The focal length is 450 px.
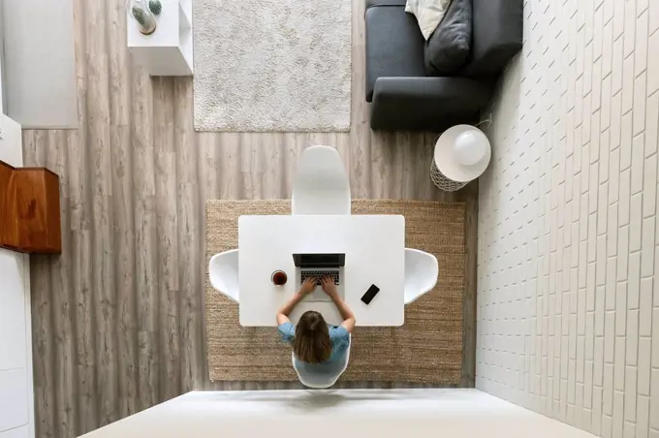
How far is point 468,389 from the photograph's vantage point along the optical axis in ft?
8.66

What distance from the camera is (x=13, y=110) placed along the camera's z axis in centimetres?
270

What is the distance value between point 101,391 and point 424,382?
188cm

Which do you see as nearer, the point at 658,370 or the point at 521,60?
the point at 658,370

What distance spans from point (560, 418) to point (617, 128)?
3.55 feet

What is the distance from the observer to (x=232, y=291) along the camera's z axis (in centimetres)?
222

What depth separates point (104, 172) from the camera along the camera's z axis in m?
2.70

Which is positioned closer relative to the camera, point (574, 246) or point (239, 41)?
point (574, 246)

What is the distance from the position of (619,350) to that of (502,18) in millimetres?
1470

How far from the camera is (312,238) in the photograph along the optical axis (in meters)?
2.04

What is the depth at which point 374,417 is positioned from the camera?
167cm

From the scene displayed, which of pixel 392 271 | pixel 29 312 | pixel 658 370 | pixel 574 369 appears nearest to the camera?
pixel 658 370

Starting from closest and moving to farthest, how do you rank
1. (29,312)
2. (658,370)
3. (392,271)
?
(658,370) → (392,271) → (29,312)

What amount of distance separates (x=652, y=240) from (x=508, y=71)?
4.31 feet

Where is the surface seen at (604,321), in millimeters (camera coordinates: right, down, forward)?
(888, 330, 1471)

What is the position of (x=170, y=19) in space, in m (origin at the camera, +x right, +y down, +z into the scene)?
(-0.83, -1.04, 2.37)

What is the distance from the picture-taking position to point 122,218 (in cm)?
270

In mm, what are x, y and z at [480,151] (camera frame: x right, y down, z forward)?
(793, -354, 2395)

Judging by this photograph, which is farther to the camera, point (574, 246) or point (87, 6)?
point (87, 6)

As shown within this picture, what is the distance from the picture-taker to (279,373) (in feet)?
8.58

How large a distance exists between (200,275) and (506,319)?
171 cm

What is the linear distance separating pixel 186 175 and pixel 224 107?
47 cm

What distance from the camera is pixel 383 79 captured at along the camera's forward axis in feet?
7.64
